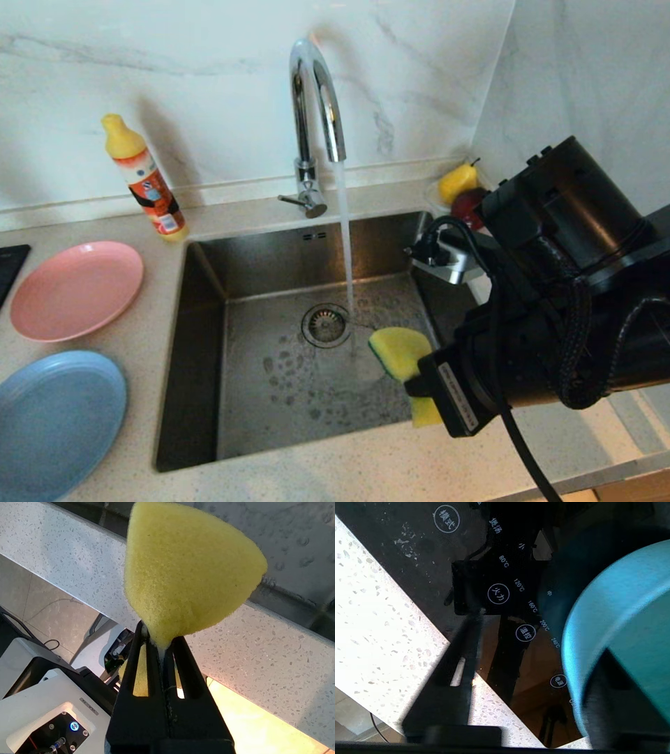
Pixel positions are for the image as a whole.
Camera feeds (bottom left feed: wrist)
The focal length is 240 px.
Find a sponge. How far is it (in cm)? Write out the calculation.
Location: (188, 572)
Edges: (125, 594), (234, 527)
Size in pixels = √((234 − 125)² + (594 − 527)²) = 128 px
Physical size ≈ 4.9 cm
Distance from the camera = focal length × physical size ÷ size in pixels = 240 × 4.9 ÷ 128 = 9.2 cm
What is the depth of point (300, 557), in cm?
39.3
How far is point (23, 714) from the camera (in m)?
0.287
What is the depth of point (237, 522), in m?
0.417
